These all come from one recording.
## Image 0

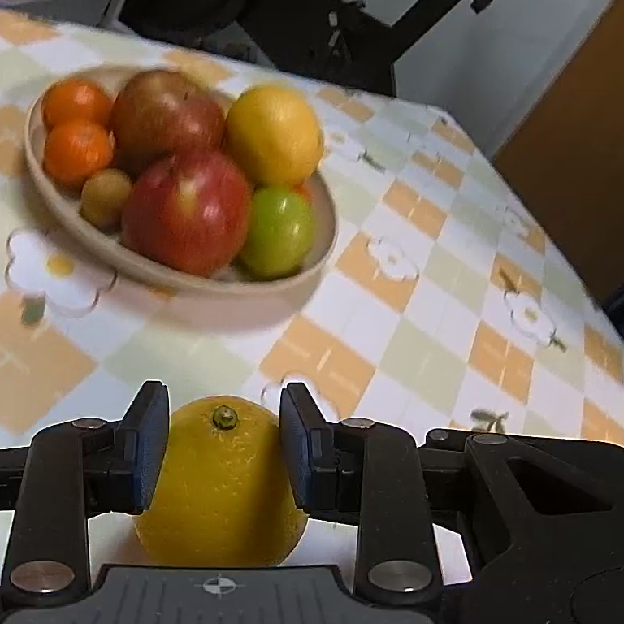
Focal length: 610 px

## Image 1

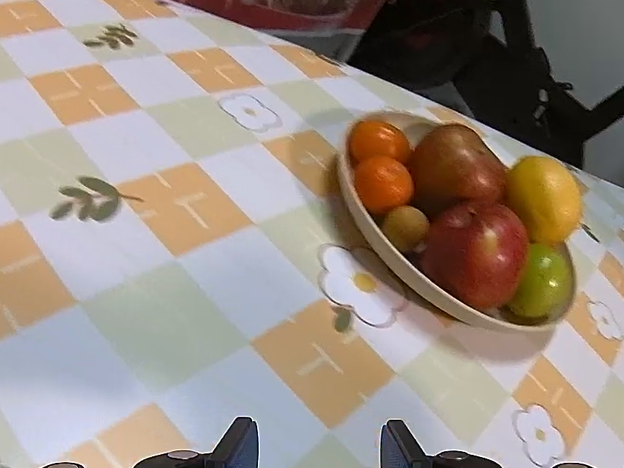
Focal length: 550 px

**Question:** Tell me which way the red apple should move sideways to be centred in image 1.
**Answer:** left

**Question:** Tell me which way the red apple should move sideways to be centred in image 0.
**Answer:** right

